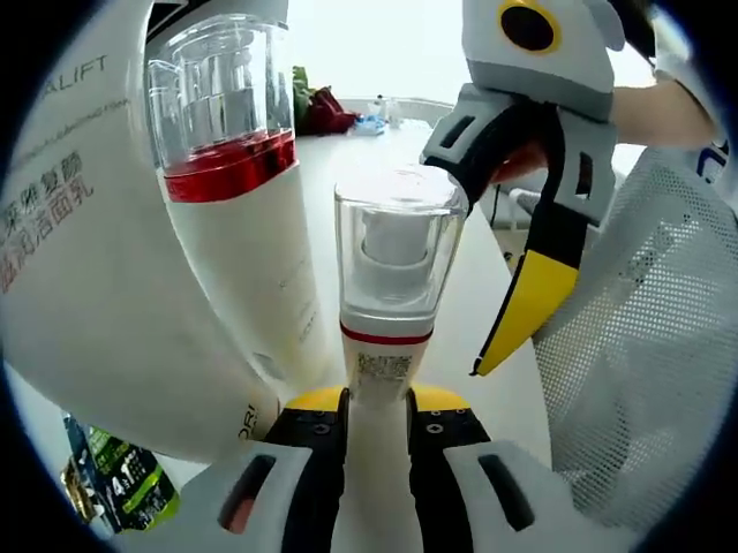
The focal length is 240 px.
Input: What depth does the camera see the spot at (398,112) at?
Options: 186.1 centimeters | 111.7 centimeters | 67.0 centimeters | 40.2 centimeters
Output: 111.7 centimeters
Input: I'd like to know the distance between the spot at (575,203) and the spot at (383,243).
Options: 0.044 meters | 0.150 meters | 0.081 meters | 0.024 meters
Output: 0.081 meters
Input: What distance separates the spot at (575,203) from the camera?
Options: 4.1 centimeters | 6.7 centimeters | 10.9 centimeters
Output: 6.7 centimeters
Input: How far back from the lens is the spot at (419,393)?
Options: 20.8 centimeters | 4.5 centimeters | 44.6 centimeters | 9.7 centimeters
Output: 9.7 centimeters
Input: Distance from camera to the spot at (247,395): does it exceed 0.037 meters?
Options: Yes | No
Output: Yes
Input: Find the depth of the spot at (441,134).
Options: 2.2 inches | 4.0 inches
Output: 4.0 inches
